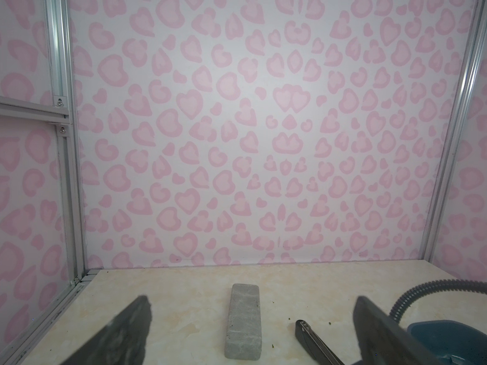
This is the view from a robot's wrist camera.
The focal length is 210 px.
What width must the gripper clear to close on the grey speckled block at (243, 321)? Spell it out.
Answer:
six centimetres
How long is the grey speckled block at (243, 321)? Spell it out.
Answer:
fifteen centimetres
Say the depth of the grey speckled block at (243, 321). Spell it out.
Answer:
forty-one centimetres
